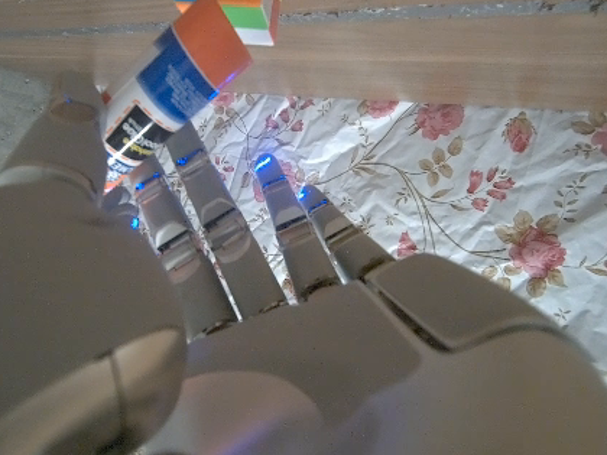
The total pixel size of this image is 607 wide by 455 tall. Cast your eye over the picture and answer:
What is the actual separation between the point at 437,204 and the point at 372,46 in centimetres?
24.7

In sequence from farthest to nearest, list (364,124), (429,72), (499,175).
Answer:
(364,124)
(499,175)
(429,72)

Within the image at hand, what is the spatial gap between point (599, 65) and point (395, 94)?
20.5cm

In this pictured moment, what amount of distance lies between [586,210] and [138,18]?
554mm

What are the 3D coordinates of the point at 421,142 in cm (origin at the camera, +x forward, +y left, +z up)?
(50.4, -16.9, 11.6)

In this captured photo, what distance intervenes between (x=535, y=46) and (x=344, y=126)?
10.71 inches

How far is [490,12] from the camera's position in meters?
0.25

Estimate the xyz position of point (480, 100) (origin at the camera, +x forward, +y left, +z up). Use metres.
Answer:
(0.453, -0.225, 0.152)

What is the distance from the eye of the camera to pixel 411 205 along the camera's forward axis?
505mm

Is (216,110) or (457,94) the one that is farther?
(216,110)

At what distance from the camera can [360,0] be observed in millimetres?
244

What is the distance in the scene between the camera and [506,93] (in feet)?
1.36

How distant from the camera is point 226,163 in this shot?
0.60 m

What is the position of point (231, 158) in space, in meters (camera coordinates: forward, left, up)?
(0.601, 0.138, 0.121)

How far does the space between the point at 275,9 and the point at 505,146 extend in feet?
1.32

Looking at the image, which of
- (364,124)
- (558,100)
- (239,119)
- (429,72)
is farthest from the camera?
(239,119)

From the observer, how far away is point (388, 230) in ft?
1.70

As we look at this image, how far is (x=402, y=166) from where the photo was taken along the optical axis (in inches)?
20.11

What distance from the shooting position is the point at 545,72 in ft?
1.13

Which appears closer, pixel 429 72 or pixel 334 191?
pixel 429 72

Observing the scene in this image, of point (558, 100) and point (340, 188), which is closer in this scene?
point (558, 100)

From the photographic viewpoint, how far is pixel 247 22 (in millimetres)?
179

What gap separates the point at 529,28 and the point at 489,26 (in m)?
0.03
